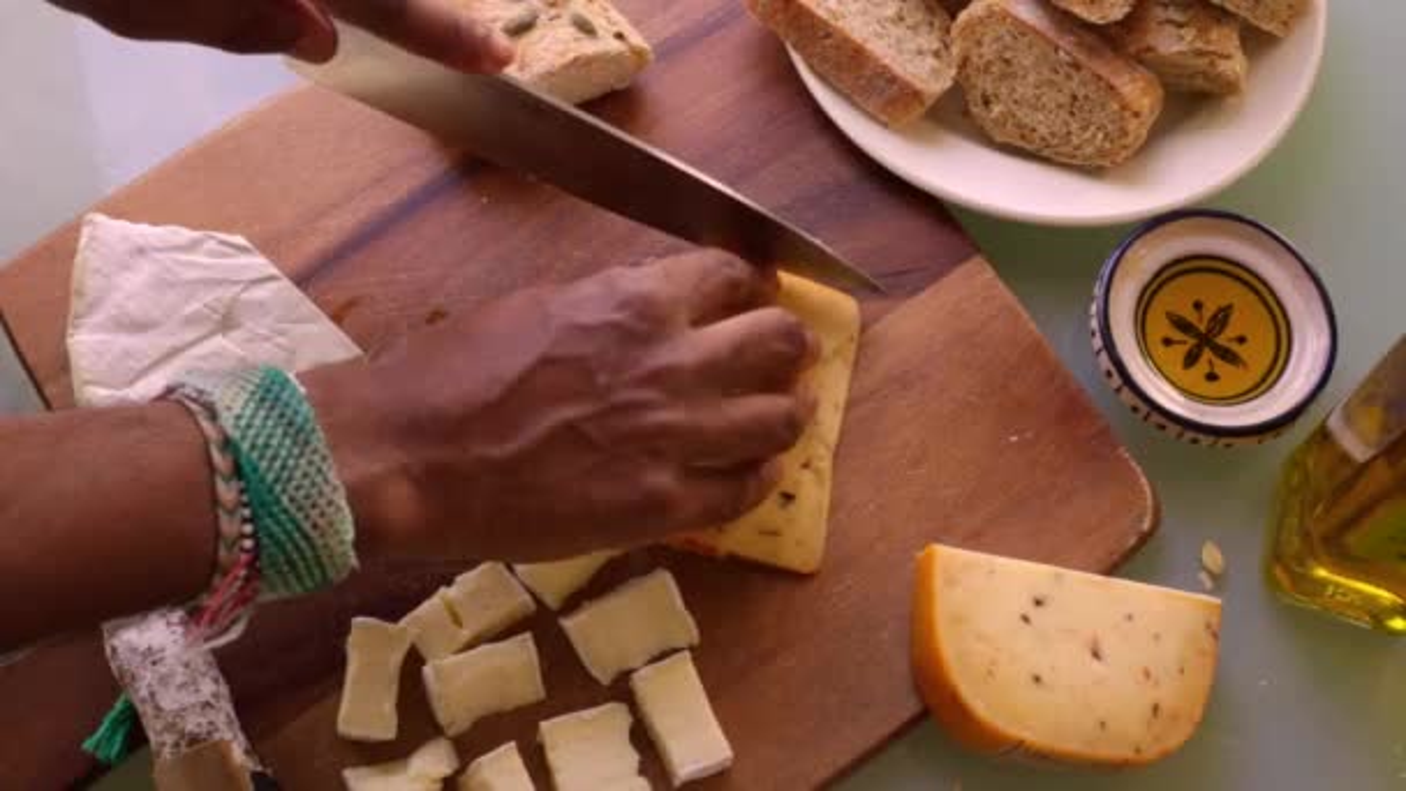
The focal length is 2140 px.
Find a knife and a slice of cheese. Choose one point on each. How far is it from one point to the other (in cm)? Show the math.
Knife: at (572, 156), depth ≈ 70.9 cm
Slice of cheese: at (1060, 660), depth ≈ 70.9 cm
Offset across the image ≈ 23.3 cm
Depth offset = 70.9 − 70.9 = 0.0 cm
Total distance = √(offset across the image² + depth offset²) = √(23.3² + 0.0²) = 23.3 cm
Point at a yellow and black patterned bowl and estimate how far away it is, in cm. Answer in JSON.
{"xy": [1212, 329], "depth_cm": 75.2}
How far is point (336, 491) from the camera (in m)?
0.63
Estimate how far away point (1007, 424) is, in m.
0.75
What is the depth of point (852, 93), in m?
0.77
